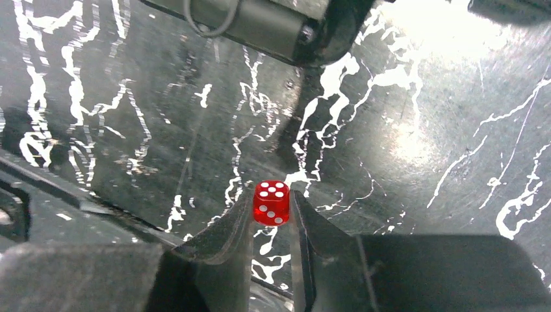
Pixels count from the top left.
- which farther the spot at (158, 64) vs the spot at (166, 189): spot at (166, 189)
- 3D distance between the spot at (330, 108) and the spot at (158, 64) (cm): 11
- the spot at (365, 66) observed depth (cm): 15
- camera depth of the spot at (531, 16) (cm): 13
- farther object (the spot at (171, 239) | the spot at (330, 108)): spot at (171, 239)
